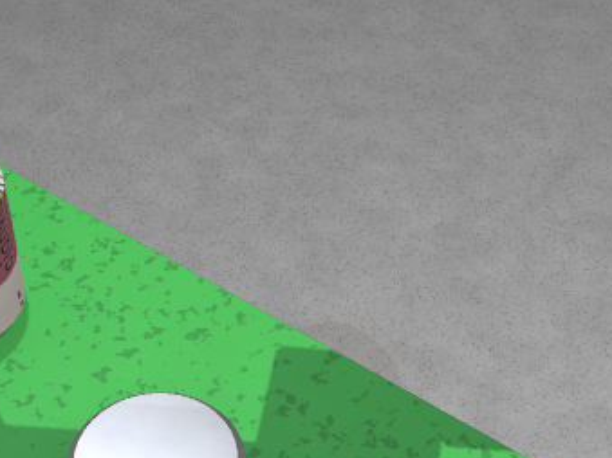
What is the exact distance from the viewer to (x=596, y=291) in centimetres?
171.6

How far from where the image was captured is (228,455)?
0.552m

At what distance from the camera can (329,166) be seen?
1893mm

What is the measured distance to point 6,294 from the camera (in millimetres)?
628

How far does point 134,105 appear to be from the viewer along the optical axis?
1992mm

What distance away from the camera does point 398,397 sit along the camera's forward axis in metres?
0.625
